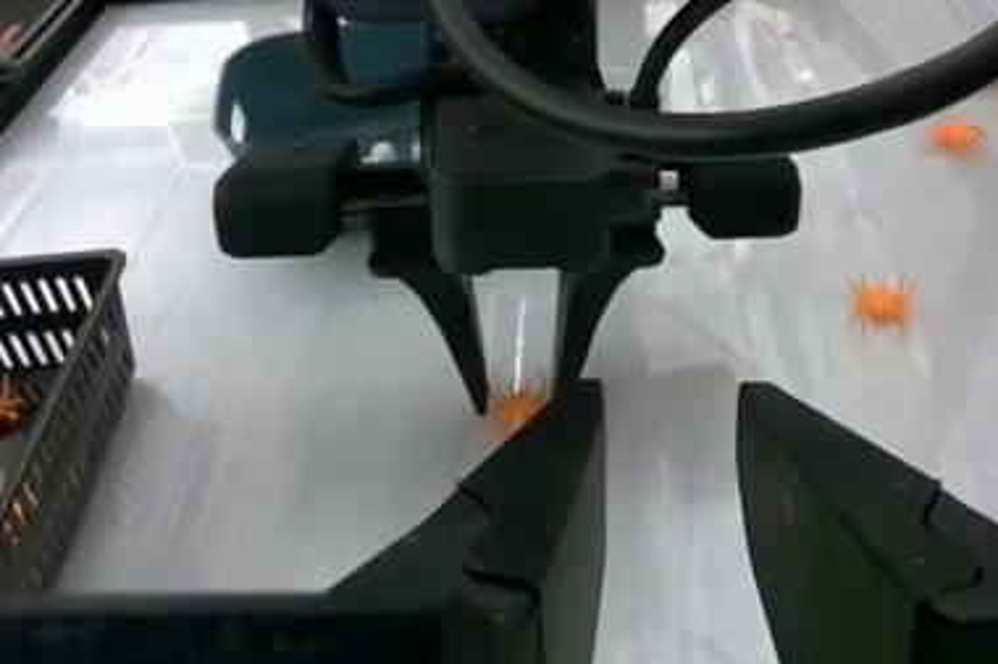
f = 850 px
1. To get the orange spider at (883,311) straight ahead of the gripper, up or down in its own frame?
down
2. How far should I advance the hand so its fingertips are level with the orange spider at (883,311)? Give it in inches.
9 inches
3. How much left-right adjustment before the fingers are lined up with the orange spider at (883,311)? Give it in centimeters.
11 centimeters to the right
